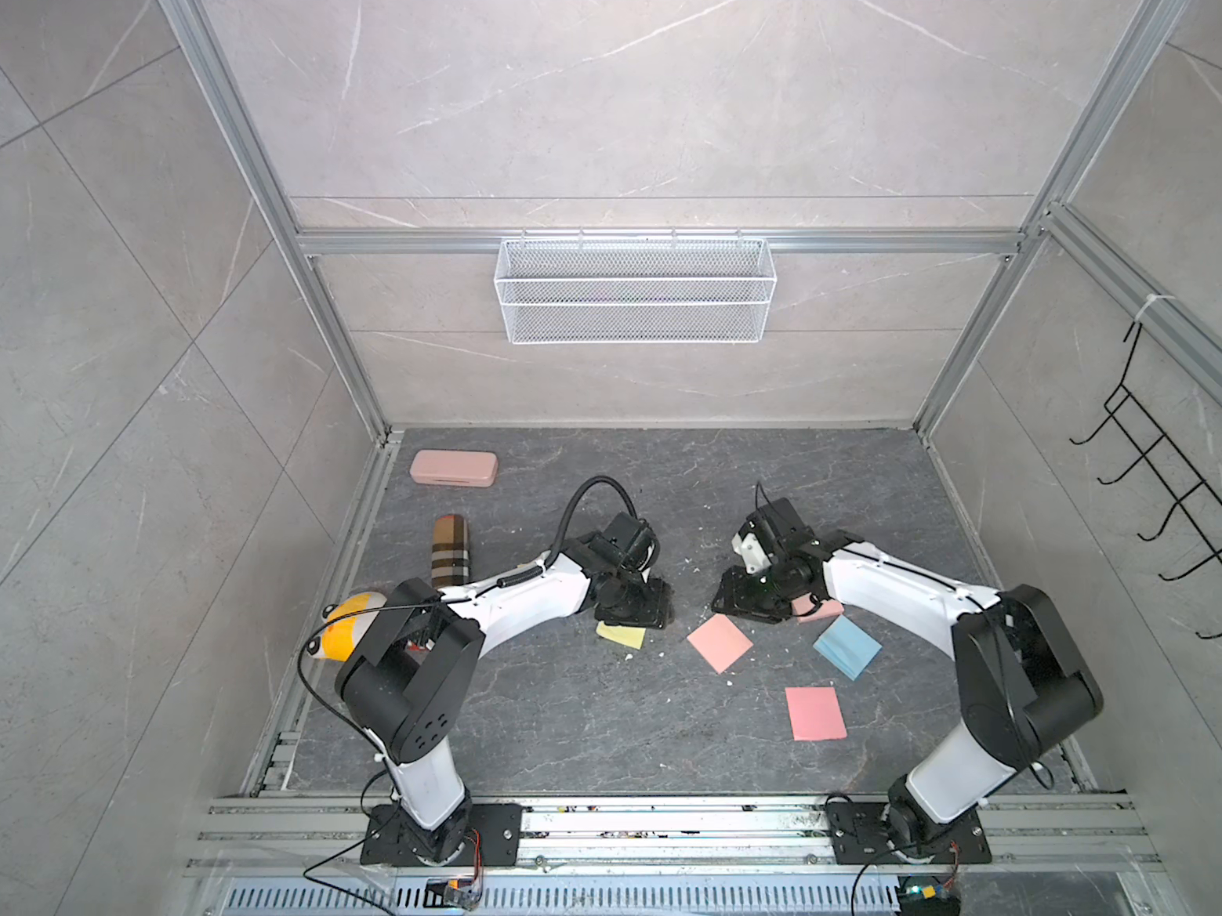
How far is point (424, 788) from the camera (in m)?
0.579
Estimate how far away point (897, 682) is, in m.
0.886
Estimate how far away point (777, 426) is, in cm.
125.0
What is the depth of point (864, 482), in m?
1.148
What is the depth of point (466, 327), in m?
1.077
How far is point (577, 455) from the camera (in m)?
1.185
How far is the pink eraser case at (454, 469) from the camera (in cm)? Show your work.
Edge pixels: (410, 469), (498, 469)
Real span ~ 17.5 cm
Apparent span = 498 - 410 = 88 px
Focal length ~ 570 px
Distance = focal length * real span / apparent span = 570 * 17.5 / 88 = 113.4 cm
